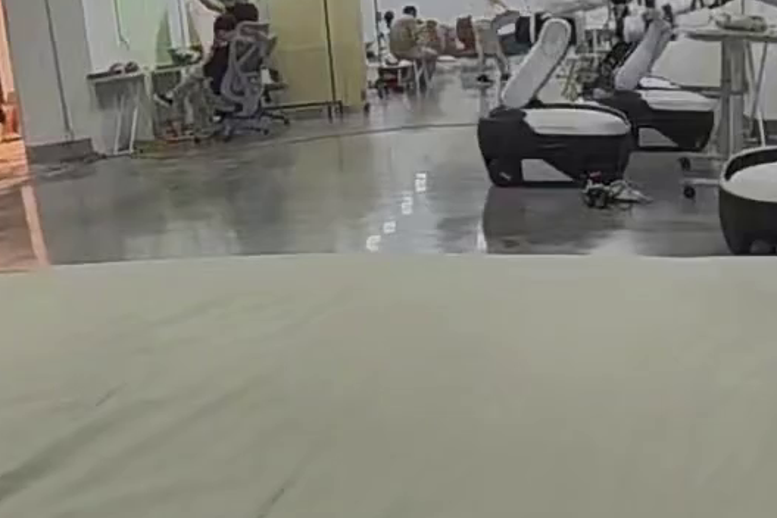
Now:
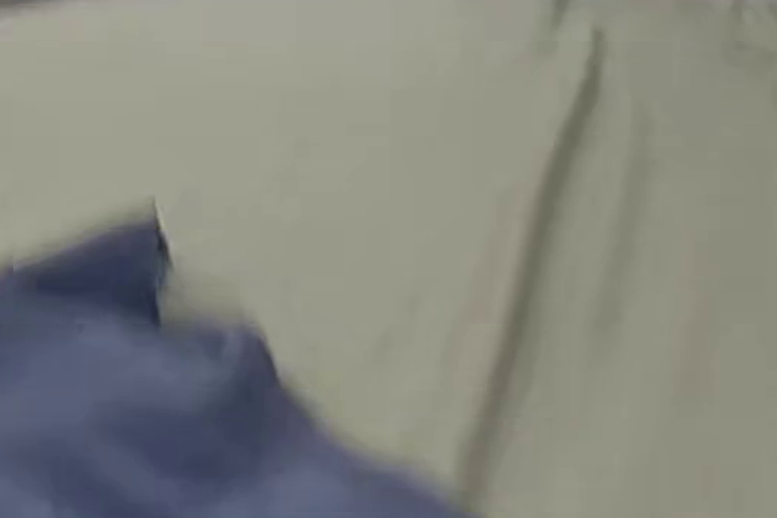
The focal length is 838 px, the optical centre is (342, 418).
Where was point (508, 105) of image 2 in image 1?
out of view
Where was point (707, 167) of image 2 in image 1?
out of view
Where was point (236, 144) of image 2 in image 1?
[619, 497]
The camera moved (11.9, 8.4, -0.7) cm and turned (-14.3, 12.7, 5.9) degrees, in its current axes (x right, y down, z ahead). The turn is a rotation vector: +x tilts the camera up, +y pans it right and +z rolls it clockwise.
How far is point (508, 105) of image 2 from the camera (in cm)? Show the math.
Same point in image 1: out of view, so can't triangulate
Estimated depth ≈ 53.7 cm
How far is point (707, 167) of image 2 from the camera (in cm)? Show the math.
Same point in image 1: out of view, so can't triangulate
Estimated depth ≈ 44.7 cm
